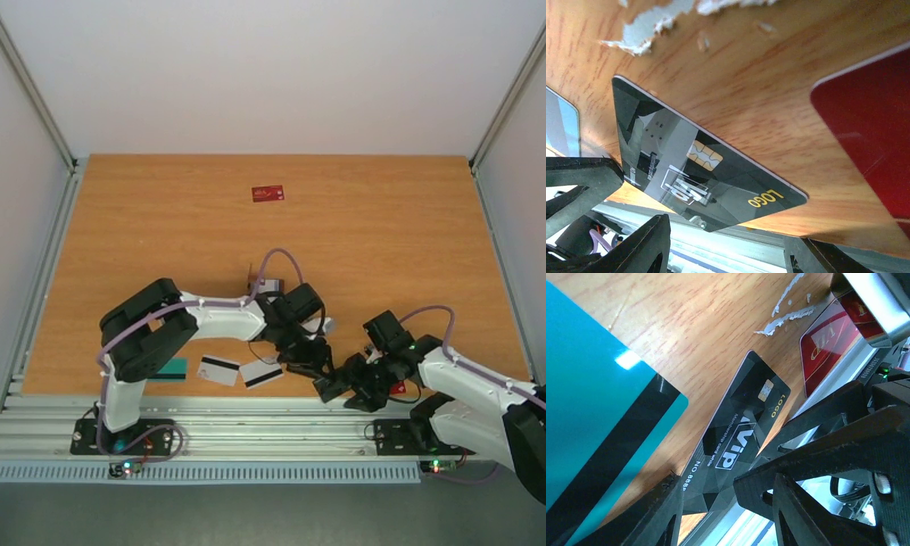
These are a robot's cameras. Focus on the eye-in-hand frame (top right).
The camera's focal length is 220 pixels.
1. Give the straight-line distance between the black card @ (694, 165) and the tool tip.
4 centimeters.
